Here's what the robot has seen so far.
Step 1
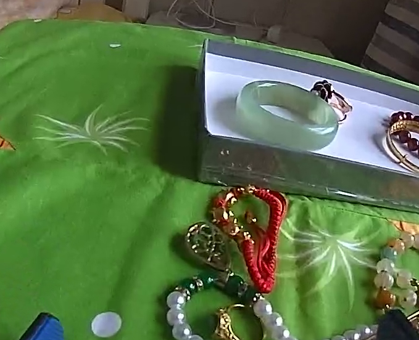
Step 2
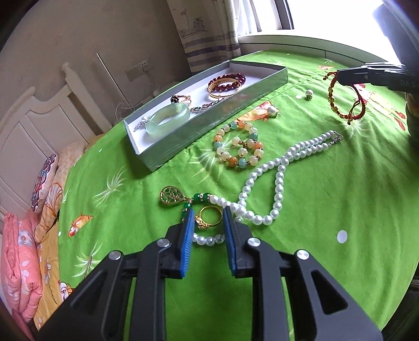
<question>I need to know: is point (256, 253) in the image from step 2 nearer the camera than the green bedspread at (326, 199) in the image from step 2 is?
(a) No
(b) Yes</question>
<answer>(b) Yes</answer>
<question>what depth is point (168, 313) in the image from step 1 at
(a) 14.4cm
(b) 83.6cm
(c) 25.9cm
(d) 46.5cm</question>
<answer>(a) 14.4cm</answer>
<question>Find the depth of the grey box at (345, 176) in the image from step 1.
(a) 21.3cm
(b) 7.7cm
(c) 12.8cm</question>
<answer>(a) 21.3cm</answer>
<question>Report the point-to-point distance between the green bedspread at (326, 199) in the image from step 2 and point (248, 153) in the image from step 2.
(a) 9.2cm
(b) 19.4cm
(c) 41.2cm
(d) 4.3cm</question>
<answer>(a) 9.2cm</answer>
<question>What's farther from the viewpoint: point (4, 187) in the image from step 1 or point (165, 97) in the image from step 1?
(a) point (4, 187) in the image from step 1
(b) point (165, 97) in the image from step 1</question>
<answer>(b) point (165, 97) in the image from step 1</answer>
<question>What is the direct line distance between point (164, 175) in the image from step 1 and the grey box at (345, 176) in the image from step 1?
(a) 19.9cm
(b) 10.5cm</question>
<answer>(b) 10.5cm</answer>
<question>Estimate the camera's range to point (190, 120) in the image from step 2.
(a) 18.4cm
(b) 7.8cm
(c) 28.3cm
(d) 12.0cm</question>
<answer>(a) 18.4cm</answer>
